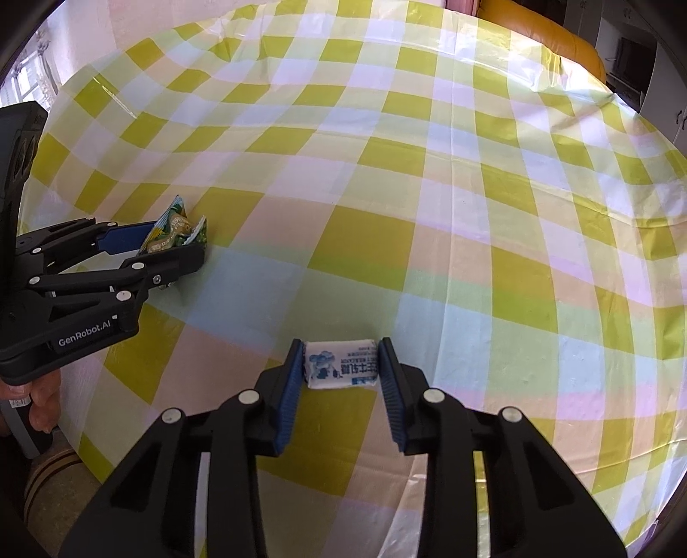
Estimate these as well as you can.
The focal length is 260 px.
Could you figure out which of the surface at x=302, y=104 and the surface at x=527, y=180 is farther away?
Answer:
The surface at x=302, y=104
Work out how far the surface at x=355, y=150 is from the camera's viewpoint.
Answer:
About 22.0 centimeters
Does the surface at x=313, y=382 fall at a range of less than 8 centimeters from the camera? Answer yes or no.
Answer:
No
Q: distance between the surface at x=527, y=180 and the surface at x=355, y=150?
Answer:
About 17.6 centimeters
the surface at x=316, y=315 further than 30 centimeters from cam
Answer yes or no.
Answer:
No
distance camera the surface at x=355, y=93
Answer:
About 27.2 centimeters
